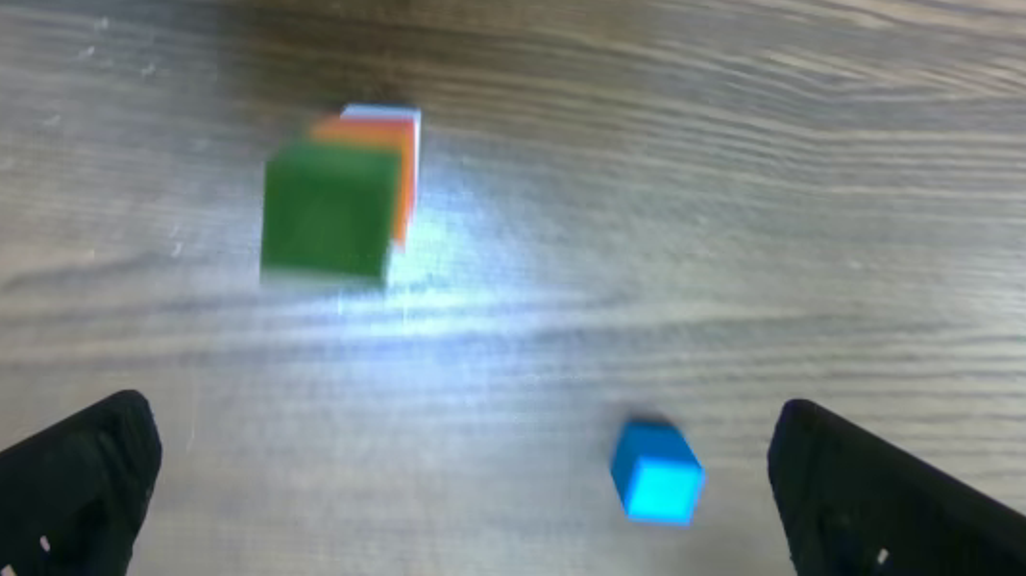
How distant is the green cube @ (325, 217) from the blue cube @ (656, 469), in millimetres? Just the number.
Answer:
181
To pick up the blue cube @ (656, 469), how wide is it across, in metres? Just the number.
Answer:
0.037
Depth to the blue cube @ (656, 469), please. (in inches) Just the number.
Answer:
9.5
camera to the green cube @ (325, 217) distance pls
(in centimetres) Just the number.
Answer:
12.5
